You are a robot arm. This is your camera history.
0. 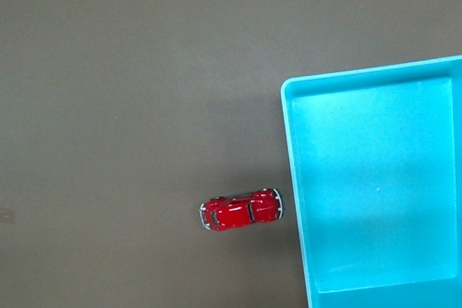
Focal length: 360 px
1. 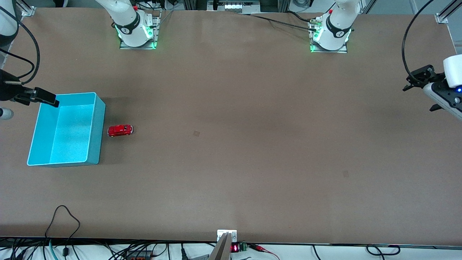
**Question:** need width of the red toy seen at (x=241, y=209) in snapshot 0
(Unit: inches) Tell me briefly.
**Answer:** 1.7 in

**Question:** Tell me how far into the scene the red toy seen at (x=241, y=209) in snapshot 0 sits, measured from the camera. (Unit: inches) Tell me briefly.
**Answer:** 18.7 in or so.

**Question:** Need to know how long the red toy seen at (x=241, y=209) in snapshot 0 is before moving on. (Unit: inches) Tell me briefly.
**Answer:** About 4.5 in.

